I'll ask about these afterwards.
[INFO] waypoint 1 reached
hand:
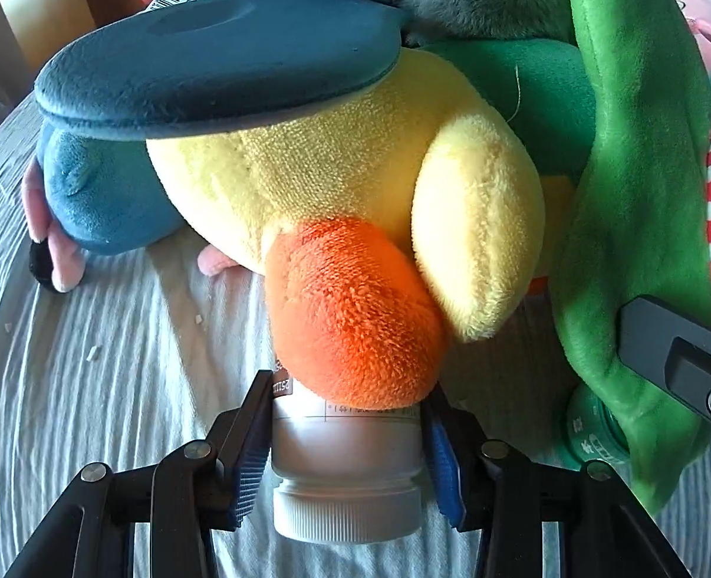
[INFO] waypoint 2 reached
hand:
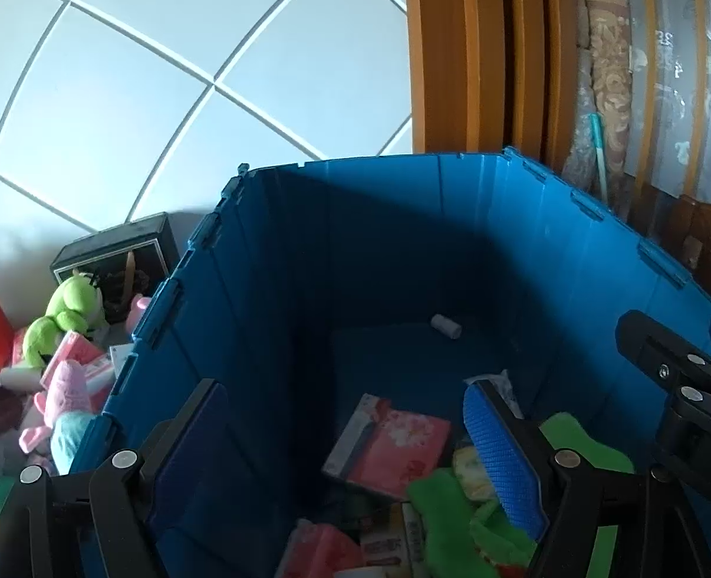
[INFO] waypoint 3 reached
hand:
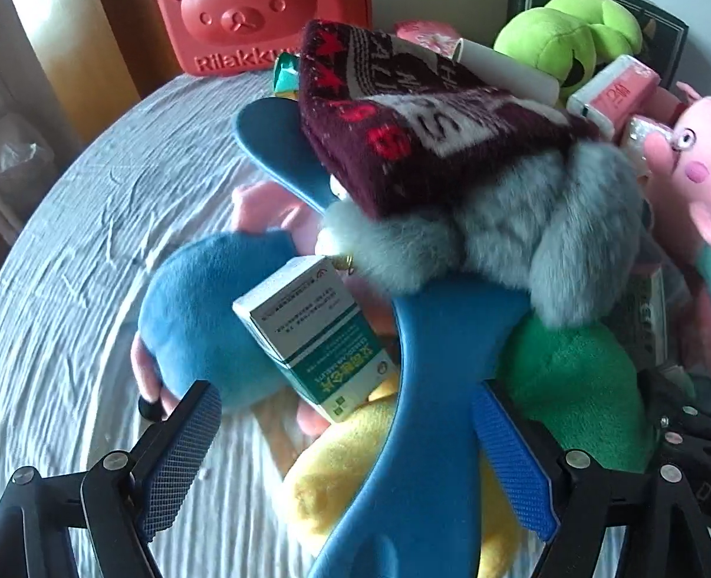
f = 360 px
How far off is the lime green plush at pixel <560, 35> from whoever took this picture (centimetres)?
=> Looks like 23 cm.
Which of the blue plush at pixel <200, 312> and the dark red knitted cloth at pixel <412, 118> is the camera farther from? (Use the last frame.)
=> The blue plush is farther.
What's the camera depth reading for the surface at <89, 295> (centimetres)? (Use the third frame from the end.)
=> 15 cm or so.
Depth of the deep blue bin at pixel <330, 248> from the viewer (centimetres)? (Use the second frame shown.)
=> Roughly 55 cm.
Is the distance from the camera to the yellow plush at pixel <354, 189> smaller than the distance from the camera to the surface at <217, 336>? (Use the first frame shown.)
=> Yes.
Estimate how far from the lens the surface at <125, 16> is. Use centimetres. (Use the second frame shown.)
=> Approximately 46 cm.
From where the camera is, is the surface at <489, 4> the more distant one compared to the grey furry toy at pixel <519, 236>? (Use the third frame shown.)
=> Yes.
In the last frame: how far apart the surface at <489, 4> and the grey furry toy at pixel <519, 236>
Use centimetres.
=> About 57 cm.
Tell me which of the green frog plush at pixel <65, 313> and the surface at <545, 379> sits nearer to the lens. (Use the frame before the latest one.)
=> Should be the surface at <545, 379>.
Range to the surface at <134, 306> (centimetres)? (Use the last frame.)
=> Close to 25 cm.
